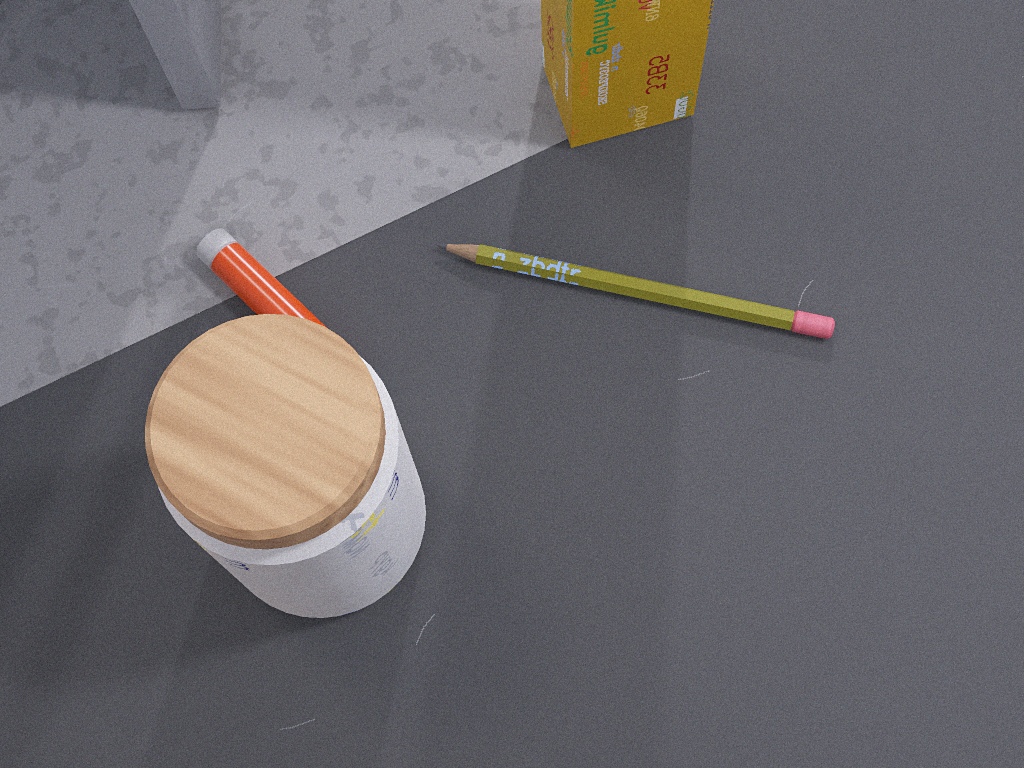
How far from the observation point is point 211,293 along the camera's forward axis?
19.38 inches

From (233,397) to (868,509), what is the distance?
216 mm

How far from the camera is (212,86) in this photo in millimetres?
502

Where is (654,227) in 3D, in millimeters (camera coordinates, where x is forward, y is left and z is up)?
(496, -51, 56)

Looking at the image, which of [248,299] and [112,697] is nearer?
[112,697]

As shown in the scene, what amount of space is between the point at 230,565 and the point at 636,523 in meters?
0.141

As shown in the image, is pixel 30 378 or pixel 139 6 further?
pixel 30 378

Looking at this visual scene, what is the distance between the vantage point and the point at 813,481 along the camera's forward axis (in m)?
0.463

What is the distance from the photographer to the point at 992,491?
1.510 ft

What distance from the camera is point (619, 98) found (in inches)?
18.99

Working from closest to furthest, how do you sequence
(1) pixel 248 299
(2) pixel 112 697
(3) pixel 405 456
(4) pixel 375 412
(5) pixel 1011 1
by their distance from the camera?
(4) pixel 375 412, (3) pixel 405 456, (2) pixel 112 697, (1) pixel 248 299, (5) pixel 1011 1

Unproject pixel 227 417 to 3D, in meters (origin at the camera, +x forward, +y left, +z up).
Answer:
(0.362, 0.074, -0.009)

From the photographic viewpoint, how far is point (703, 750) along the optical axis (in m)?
0.436

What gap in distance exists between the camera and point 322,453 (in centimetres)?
35.8

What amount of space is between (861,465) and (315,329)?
7.80 inches

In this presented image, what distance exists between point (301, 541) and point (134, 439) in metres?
0.137

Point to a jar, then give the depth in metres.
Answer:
(287,464), 0.358 metres

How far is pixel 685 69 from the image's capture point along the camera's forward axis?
1.564 ft
